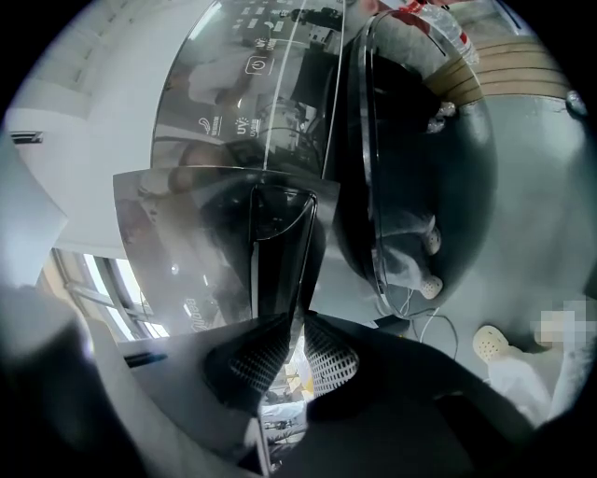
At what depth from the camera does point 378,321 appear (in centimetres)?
54.7

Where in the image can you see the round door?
[424,160]
